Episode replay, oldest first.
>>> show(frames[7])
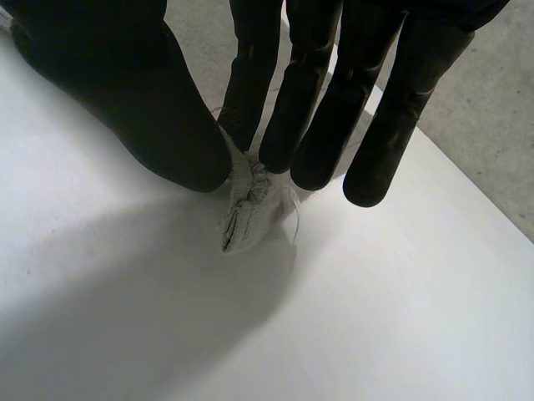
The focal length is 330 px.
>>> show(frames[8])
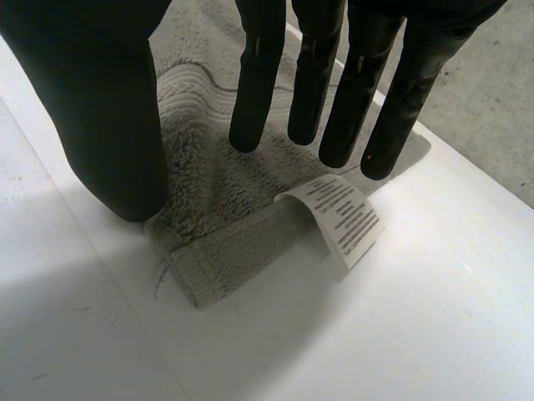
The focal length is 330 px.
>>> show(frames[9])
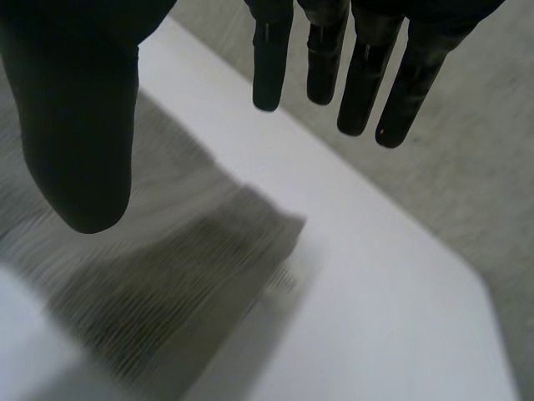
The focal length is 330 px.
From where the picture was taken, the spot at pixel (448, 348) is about 0.32 m away.
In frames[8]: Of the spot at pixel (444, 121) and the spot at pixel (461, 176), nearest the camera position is the spot at pixel (461, 176).
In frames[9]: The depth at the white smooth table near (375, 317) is 0.29 m.
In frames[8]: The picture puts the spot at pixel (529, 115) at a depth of 0.44 m.
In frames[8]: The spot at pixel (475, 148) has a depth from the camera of 0.49 m.
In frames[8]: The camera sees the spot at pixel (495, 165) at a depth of 0.48 m.
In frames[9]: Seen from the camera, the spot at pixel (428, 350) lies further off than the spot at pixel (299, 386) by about 0.10 m.
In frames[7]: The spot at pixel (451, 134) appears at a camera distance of 0.57 m.
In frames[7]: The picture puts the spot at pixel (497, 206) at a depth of 0.56 m.
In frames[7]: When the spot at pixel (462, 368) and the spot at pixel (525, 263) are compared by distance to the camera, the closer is the spot at pixel (462, 368).
